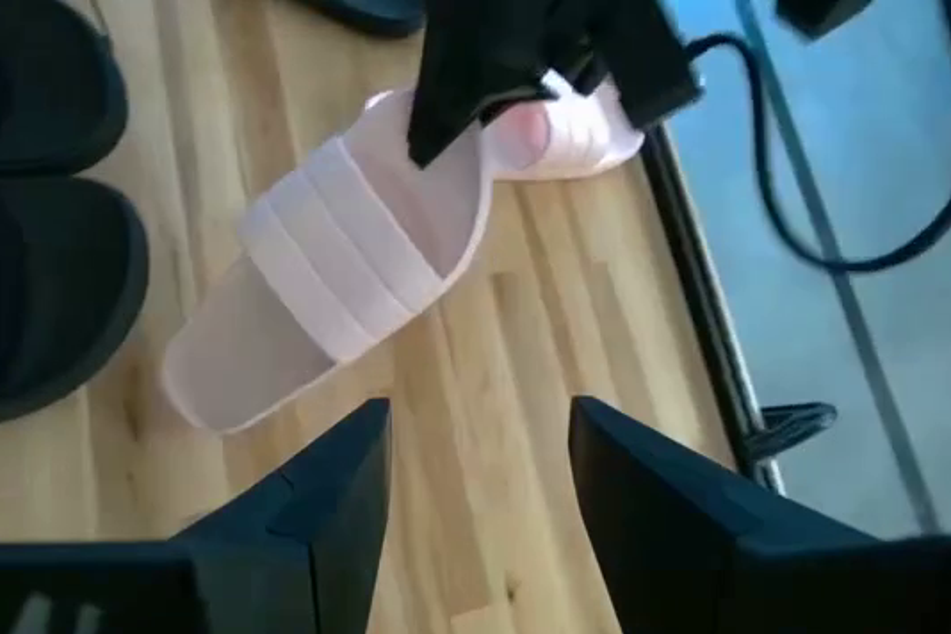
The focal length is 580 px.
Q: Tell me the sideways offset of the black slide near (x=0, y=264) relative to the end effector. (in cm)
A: 18.5 left
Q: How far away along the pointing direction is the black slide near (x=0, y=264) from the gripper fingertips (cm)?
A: 12.6
